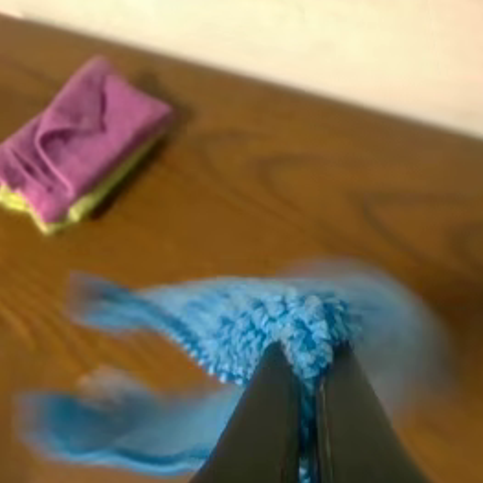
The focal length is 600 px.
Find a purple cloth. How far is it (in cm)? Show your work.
Position in the image: (103, 116)
Opposite edges: (20, 193), (132, 88)
Apparent span = sqrt((132 - 20)**2 + (193 - 88)**2) = 154 px
Real span ~ 15.4 cm
Depth = focal length * real span / apparent span = 600 * 15.4 / 154 = 60.0 cm
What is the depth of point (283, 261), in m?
0.526
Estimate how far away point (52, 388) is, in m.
0.501
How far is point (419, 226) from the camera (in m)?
0.516
